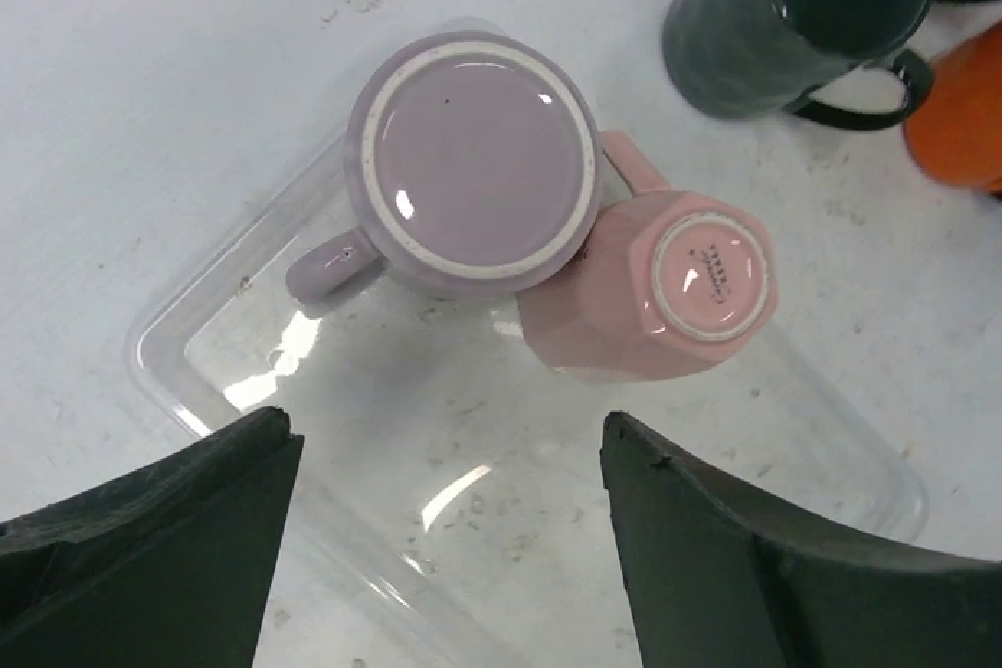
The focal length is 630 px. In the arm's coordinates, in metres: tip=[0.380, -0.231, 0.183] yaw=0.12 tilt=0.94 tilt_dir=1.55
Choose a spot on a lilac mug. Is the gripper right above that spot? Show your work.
Lilac mug: at (471, 147)
Where the gripper would land: (394, 398)
Offset right in the picture ≈ 0.022 m
Offset up in the picture ≈ 0.098 m
Picture right, in the arm's axes = (cos(yaw), sin(yaw)) = (cos(0.12), sin(0.12)) = (0.993, 0.120)
Picture up, in the arm's axes = (-sin(yaw), cos(yaw)) = (-0.120, 0.993)
Move = offset right × picture right + offset up × picture up = 0.022 × (0.993, 0.120) + 0.098 × (-0.120, 0.993) = (0.010, 0.100) m
Goal = tip + move = (0.380, -0.231) + (0.010, 0.100) = (0.390, -0.131) m
Distance to move = √(0.010² + 0.100²) = 0.100 m
Lined up (within 0.02 m)? 0.100 ≥ 0.02, so no
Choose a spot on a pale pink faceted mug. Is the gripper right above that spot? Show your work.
Pale pink faceted mug: at (650, 310)
Where the gripper would land: (394, 398)
Offset right in the picture ≈ 0.082 m
Offset up in the picture ≈ 0.035 m
Picture right, in the arm's axes = (cos(yaw), sin(yaw)) = (cos(0.12), sin(0.12)) = (0.993, 0.120)
Picture up, in the arm's axes = (-sin(yaw), cos(yaw)) = (-0.120, 0.993)
Move = offset right × picture right + offset up × picture up = 0.082 × (0.993, 0.120) + 0.035 × (-0.120, 0.993) = (0.077, 0.045) m
Goal = tip + move = (0.380, -0.231) + (0.077, 0.045) = (0.457, -0.186) m
Distance to move = √(0.077² + 0.045²) = 0.089 m
Lined up (within 0.02 m)? 0.089 ≥ 0.02, so no
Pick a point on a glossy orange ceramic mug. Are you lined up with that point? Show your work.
Glossy orange ceramic mug: at (992, 130)
Where the gripper would land: (394, 398)
Offset right in the picture ≈ 0.306 m
Offset up in the picture ≈ 0.142 m
Picture right, in the arm's axes = (cos(yaw), sin(yaw)) = (cos(0.12), sin(0.12)) = (0.993, 0.120)
Picture up, in the arm's axes = (-sin(yaw), cos(yaw)) = (-0.120, 0.993)
Move = offset right × picture right + offset up × picture up = 0.306 × (0.993, 0.120) + 0.142 × (-0.120, 0.993) = (0.287, 0.178) m
Goal = tip + move = (0.380, -0.231) + (0.287, 0.178) = (0.667, -0.053) m
Distance to move = √(0.287² + 0.178²) = 0.338 m
Lined up (within 0.02 m)? 0.338 ≥ 0.02, so no
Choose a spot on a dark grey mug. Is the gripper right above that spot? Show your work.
Dark grey mug: at (755, 51)
Where the gripper would land: (394, 398)
Offset right in the picture ≈ 0.156 m
Offset up in the picture ≈ 0.160 m
Picture right, in the arm's axes = (cos(yaw), sin(yaw)) = (cos(0.12), sin(0.12)) = (0.993, 0.120)
Picture up, in the arm's axes = (-sin(yaw), cos(yaw)) = (-0.120, 0.993)
Move = offset right × picture right + offset up × picture up = 0.156 × (0.993, 0.120) + 0.160 × (-0.120, 0.993) = (0.136, 0.178) m
Goal = tip + move = (0.380, -0.231) + (0.136, 0.178) = (0.516, -0.053) m
Distance to move = √(0.136² + 0.178²) = 0.224 m
Lined up (within 0.02 m)? 0.224 ≥ 0.02, so no
